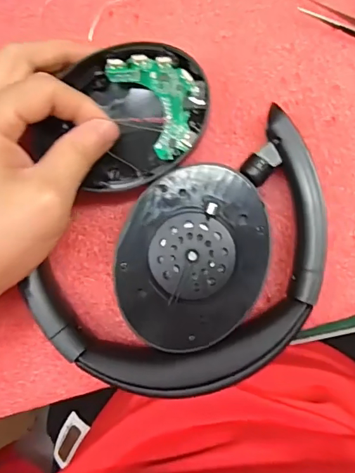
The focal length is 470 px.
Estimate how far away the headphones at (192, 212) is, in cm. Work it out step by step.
Edges: (167, 44), (167, 398)
Physical size ≈ 18.2 cm
Size in the image = 398 − 44 = 354 px
Depth = focal length × physical size / size in the image = 470 × 18.2 / 354 = 24.2 cm
